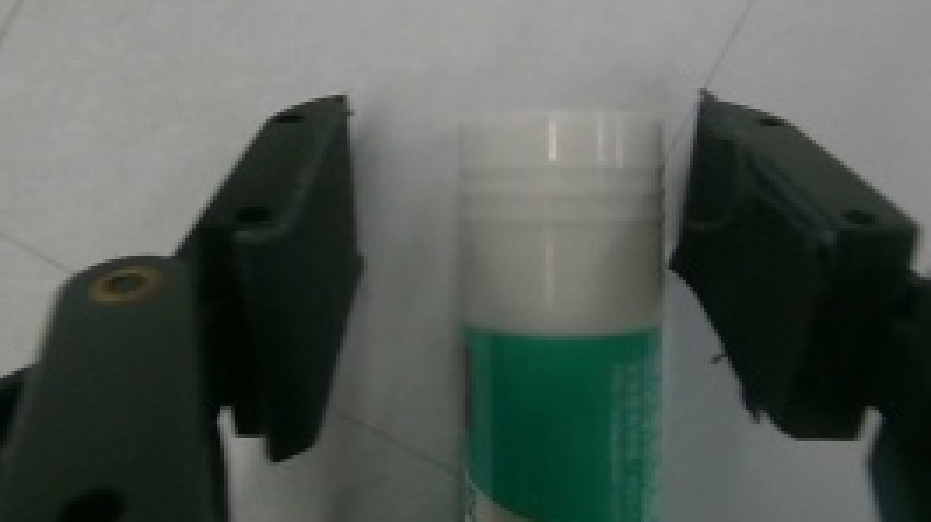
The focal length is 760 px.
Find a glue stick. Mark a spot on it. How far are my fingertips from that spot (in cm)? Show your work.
Where the fingertips would meet: at (502, 198), depth ≈ 10.8 cm
Glue stick: at (558, 169), depth ≈ 8.6 cm
Forward = object depth - fingertip depth = 8.6 - 10.8 = -2.2 cm
Right of the fingertips ≈ 0.5 cm
Down from the fingertips ≈ -0.2 cm
Distance = √(forward² + right² + down²) = √((-2.2)² + 0.5² + (-0.2)²) = 2.3 cm
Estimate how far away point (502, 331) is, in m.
0.089
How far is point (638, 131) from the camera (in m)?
0.088
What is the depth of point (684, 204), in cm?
10.3
